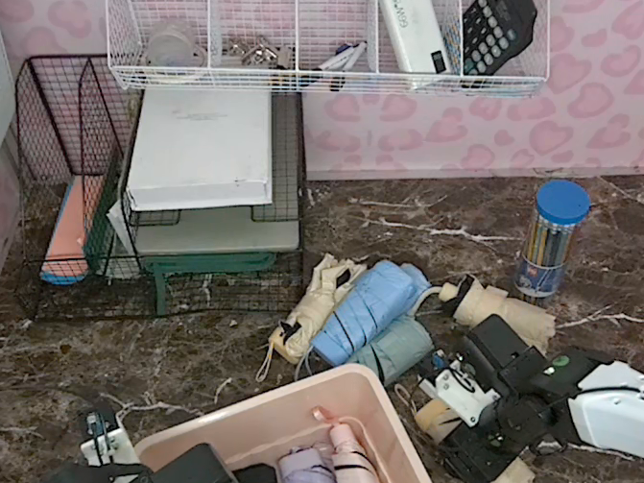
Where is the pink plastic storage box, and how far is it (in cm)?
(359, 397), 83.9 cm
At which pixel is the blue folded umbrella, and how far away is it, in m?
(384, 292), 0.992 m
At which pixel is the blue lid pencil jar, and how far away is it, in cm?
(561, 206), 91.4 cm
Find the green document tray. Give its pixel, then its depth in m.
(250, 238), 0.942 m
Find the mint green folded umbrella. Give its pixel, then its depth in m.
(400, 349), 0.970 m
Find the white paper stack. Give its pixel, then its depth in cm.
(211, 148), 92.5 cm
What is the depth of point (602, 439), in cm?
61.0
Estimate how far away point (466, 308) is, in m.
1.00
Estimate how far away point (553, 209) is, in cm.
91.4
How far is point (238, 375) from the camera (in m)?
0.99
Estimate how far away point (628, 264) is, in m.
1.12
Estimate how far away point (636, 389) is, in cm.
58.8
